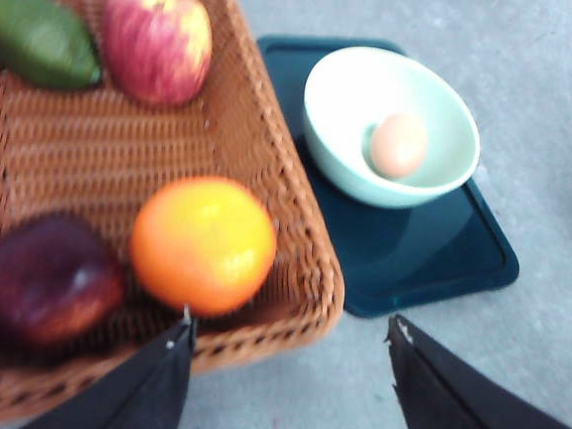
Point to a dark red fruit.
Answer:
(45,280)

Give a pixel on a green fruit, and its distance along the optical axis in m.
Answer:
(35, 36), 0.278 m

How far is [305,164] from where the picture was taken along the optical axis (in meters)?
0.362

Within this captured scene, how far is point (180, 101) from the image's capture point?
1.041 ft

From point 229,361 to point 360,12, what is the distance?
1.398 ft

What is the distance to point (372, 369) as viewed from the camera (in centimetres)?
28.8

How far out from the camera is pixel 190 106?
0.346 meters

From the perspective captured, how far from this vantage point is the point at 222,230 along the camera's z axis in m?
0.228

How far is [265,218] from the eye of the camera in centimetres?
24.6

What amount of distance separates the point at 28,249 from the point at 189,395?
0.115 m

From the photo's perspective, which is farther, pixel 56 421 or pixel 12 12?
pixel 12 12

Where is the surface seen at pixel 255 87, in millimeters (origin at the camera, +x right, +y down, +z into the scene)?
(-20, -84, 302)

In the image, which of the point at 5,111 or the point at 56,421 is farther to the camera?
the point at 5,111

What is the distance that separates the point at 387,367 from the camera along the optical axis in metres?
0.291

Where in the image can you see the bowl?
[344, 103]

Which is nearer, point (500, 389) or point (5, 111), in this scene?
point (500, 389)

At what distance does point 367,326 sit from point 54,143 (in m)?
0.238

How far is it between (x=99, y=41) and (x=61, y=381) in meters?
0.227

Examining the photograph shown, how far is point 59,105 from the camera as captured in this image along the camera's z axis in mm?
313

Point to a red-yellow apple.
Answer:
(157,43)

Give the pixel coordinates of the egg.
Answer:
(400, 144)

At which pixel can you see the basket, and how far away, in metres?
(116, 153), 0.306 metres

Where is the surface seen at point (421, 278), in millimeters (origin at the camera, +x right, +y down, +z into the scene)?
(101, 48, 335)
